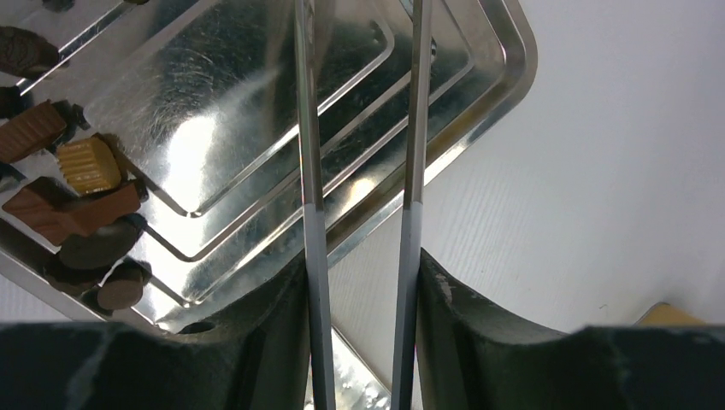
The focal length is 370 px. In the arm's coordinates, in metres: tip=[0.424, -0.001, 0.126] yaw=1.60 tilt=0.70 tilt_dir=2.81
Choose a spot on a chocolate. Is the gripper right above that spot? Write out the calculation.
Chocolate: pixel (31, 131)
Where the gripper would land: (317, 197)
Error right in the image ≈ -0.145 m
Error up in the image ≈ 0.047 m
Image right, in the arm's axes = (cos(yaw), sin(yaw)) = (cos(1.60), sin(1.60)) = (-0.029, 1.000)
Image up, in the arm's axes = (-sin(yaw), cos(yaw)) = (-1.000, -0.029)
Move = error right × image right + error up × image up = -0.145 × (-0.029, 1.000) + 0.047 × (-1.000, -0.029) = (-0.043, -0.146) m
Target = tip + move = (0.424, -0.001) + (-0.043, -0.146) = (0.381, -0.147) m
Length of the move = √((-0.043)² + (-0.146)²) = 0.152 m
Lined up (within 0.02 m)? 0.152 ≥ 0.02, so no
